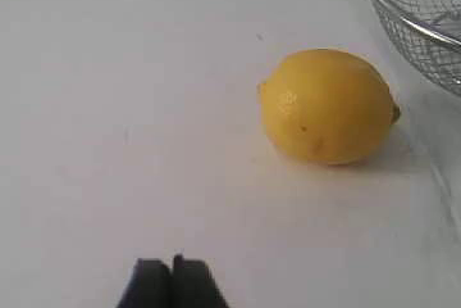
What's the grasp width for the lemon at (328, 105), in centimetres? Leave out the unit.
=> 6.3
